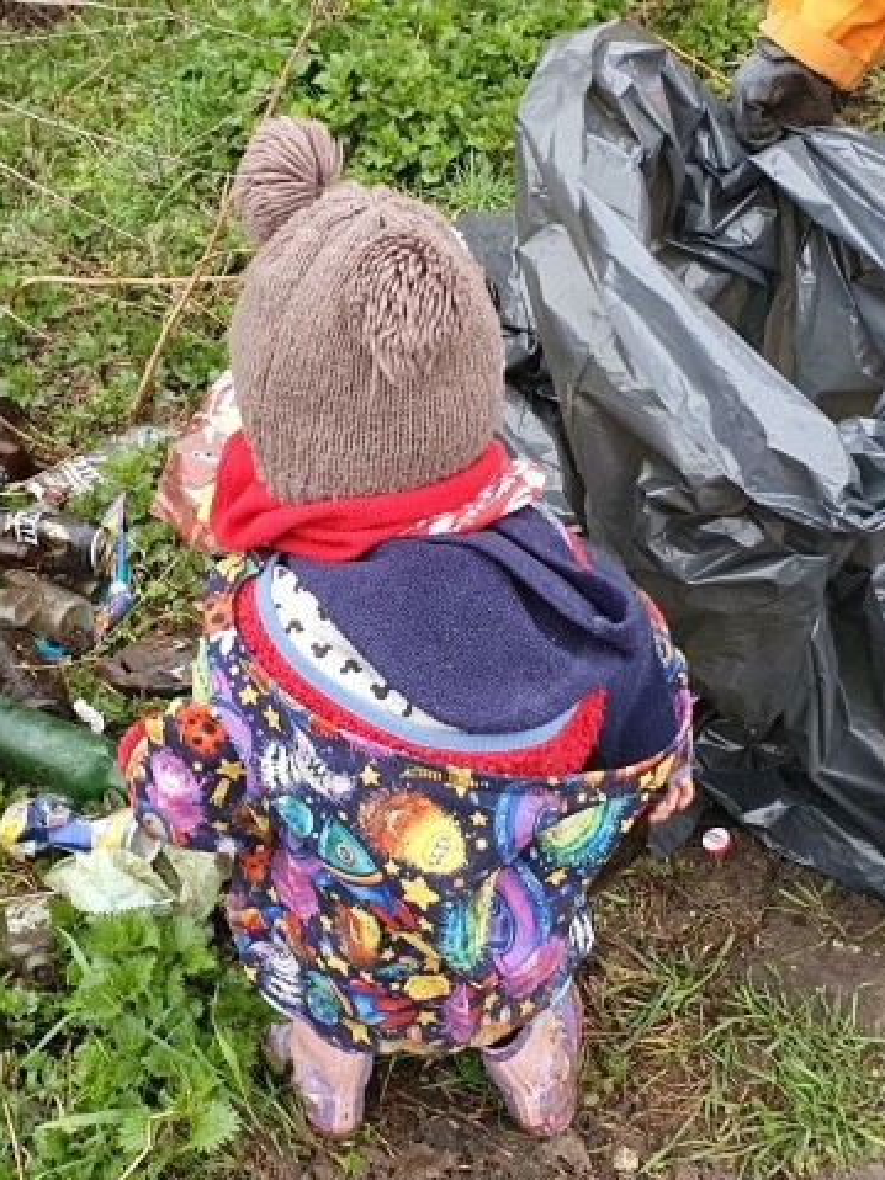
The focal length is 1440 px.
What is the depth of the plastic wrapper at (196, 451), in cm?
296.7
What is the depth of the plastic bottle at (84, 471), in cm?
316.2
